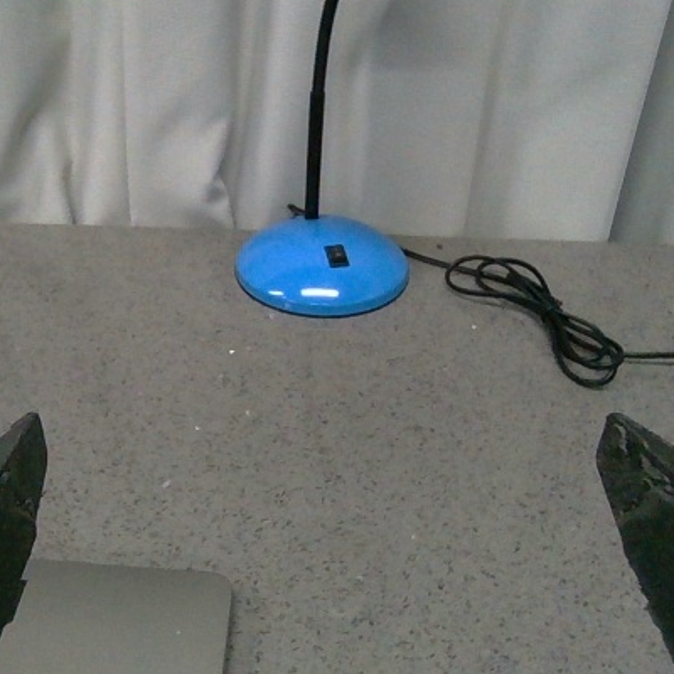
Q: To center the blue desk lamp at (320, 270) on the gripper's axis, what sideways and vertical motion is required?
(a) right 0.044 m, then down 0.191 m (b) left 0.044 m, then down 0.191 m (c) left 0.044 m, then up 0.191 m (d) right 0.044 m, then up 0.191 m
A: (a)
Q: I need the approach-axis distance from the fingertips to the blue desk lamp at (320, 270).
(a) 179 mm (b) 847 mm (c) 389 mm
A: (c)
